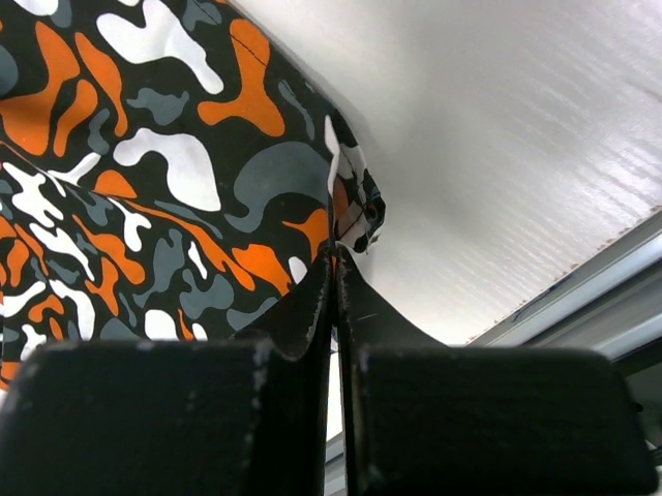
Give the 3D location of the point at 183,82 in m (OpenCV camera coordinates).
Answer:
(-0.069, -0.078, 0.193)

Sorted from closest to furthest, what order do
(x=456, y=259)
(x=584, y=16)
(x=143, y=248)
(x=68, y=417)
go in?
(x=68, y=417) → (x=584, y=16) → (x=456, y=259) → (x=143, y=248)

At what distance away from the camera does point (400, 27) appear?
0.503ft

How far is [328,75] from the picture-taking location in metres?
0.172

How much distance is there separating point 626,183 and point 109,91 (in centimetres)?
24.3

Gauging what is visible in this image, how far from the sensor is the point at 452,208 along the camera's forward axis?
17.8 cm

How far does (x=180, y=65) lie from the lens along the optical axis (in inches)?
7.48

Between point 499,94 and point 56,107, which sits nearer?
point 499,94

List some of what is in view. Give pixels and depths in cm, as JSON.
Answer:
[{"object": "desk", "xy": [497, 155], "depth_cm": 16.1}, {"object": "camouflage shorts", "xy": [155, 155], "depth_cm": 20.8}]

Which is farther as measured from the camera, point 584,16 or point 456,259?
point 456,259

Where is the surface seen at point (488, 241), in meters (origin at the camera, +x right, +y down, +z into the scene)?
(0.070, -0.003, 0.179)

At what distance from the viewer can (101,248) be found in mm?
292

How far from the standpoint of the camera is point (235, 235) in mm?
215

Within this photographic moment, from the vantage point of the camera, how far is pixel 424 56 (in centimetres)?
15.5

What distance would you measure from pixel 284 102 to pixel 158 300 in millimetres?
178

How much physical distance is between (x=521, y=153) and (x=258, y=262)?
137 mm

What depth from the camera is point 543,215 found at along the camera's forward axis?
0.165m

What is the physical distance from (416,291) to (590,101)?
0.108m
